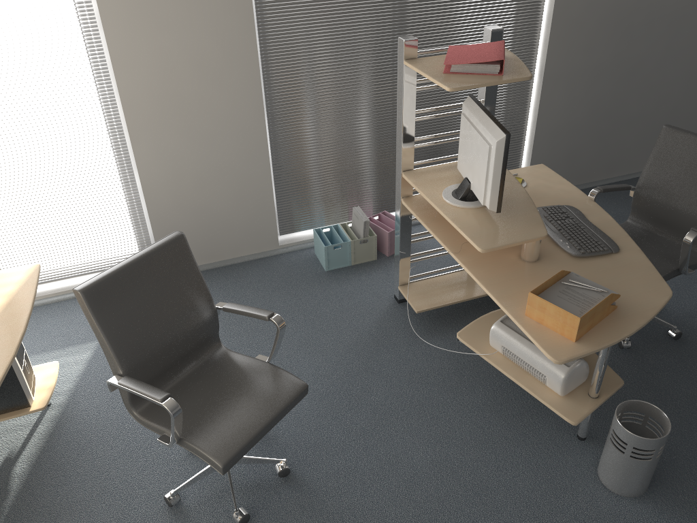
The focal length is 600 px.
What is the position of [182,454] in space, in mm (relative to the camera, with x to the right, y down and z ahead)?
(-771, 898, 2808)

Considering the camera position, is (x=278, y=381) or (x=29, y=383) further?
(x=29, y=383)

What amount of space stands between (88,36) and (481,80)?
2.15 meters

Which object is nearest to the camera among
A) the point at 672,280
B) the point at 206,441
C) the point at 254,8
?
the point at 206,441

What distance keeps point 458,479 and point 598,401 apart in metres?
0.70

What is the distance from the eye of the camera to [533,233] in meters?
2.65

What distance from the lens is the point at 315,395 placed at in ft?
10.1

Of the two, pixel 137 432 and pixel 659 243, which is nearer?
pixel 137 432

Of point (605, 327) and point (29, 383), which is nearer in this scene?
point (605, 327)

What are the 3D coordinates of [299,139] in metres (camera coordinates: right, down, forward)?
(-0.32, -0.79, 3.92)

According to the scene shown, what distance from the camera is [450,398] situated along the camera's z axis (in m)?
3.05

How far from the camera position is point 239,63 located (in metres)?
3.48

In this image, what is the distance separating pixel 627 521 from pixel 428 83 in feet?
9.22

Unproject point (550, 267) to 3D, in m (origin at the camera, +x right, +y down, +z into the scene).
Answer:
(0.91, 0.03, 2.70)

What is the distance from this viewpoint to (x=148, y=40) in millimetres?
3248

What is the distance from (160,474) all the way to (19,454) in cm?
71

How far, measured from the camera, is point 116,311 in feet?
7.30

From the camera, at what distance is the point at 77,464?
9.12ft

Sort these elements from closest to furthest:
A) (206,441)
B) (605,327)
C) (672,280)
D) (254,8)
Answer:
(206,441), (605,327), (254,8), (672,280)

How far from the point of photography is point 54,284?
12.8 feet

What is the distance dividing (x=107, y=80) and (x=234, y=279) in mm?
1416

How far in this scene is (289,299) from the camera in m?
3.78

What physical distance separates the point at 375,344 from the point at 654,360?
1499 mm
